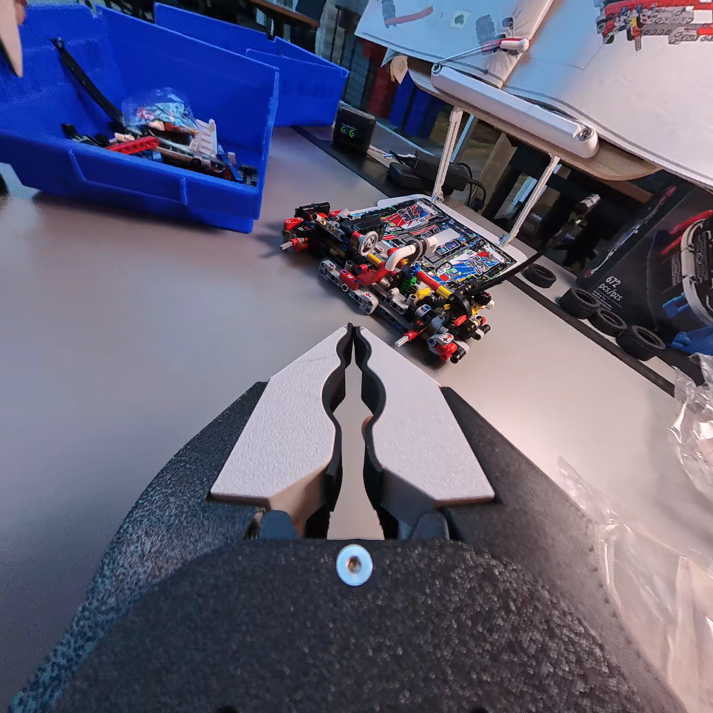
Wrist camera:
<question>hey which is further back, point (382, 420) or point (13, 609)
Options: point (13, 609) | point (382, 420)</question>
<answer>point (13, 609)</answer>
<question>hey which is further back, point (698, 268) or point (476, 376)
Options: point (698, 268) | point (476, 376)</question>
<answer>point (698, 268)</answer>
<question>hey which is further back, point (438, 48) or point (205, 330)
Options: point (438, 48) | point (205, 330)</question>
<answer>point (438, 48)</answer>
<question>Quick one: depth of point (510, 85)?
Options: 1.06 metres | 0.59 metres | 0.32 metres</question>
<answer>0.32 metres</answer>
